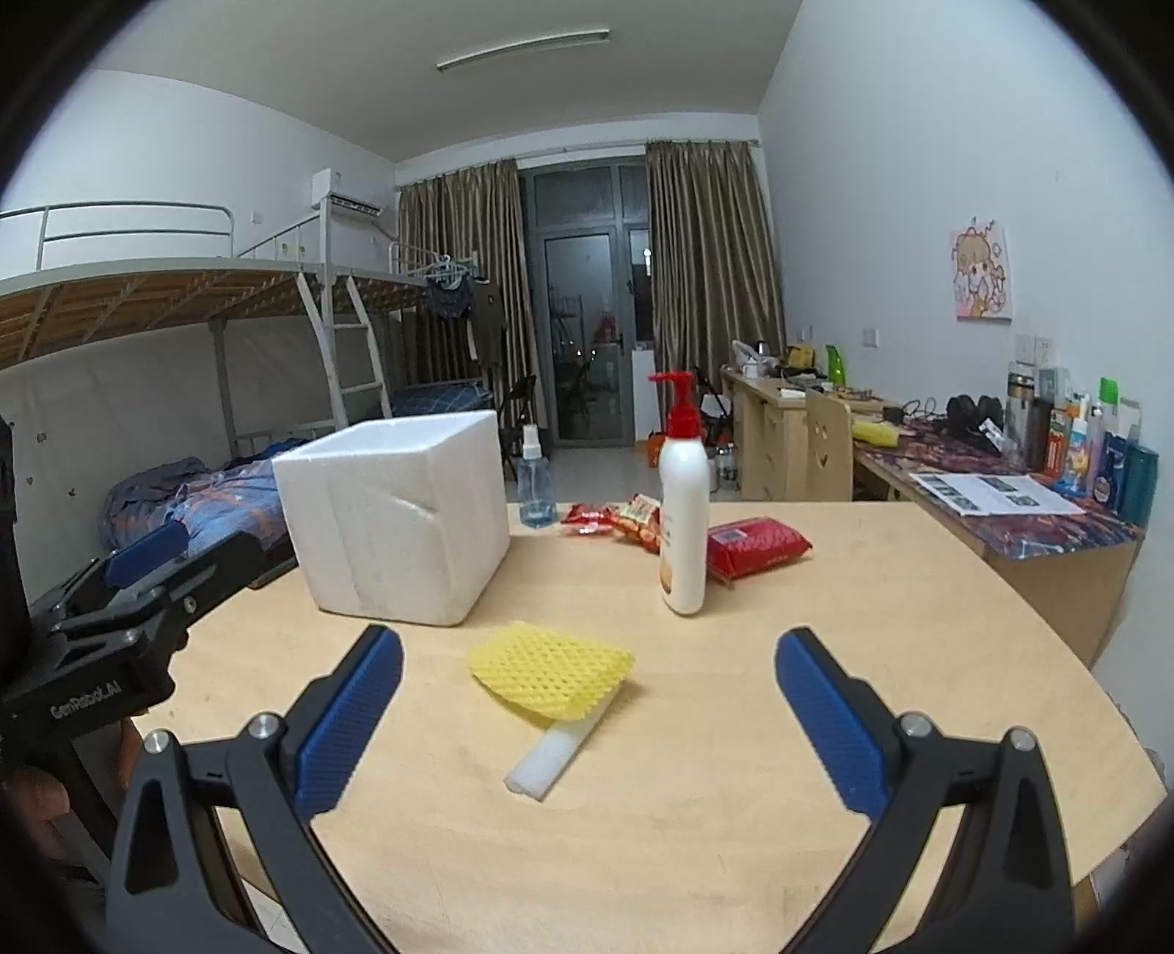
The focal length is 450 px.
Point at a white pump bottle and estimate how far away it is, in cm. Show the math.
Location: (683, 507)
Edge pixels: (676, 370), (690, 616)
Size in the image = sqrt((690 - 676)**2 + (616 - 370)**2) = 246 px
True size ~ 19.9 cm
Depth = focal length * true size / size in the image = 450 * 19.9 / 246 = 36.4 cm
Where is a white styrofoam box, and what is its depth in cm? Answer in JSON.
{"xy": [396, 517], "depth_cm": 33.4}
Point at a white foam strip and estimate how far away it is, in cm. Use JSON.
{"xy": [552, 756], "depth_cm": 22.7}
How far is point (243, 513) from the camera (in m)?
1.141
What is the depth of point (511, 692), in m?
0.261
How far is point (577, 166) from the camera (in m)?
3.164
